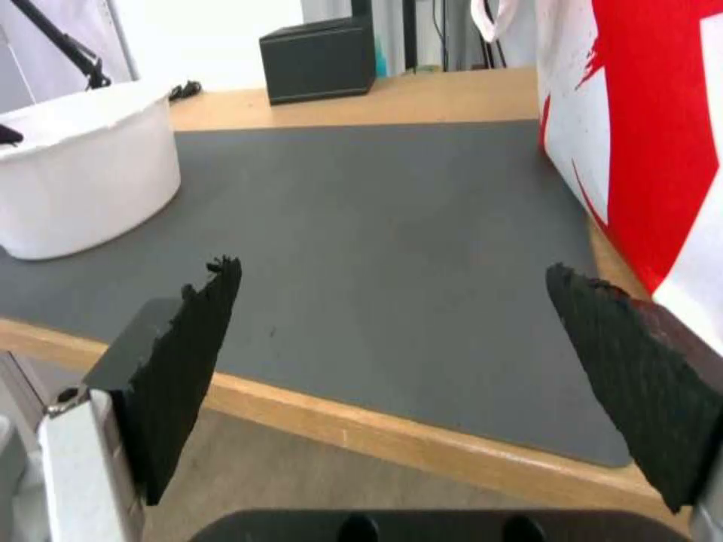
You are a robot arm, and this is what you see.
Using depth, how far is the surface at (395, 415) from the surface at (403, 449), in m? About 0.014 m, straight-line.
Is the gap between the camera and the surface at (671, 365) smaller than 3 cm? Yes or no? no
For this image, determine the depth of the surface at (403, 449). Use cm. It's roughly 19.9 cm from the lens.
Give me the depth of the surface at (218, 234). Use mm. About 367 mm.
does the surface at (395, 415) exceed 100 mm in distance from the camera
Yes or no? yes
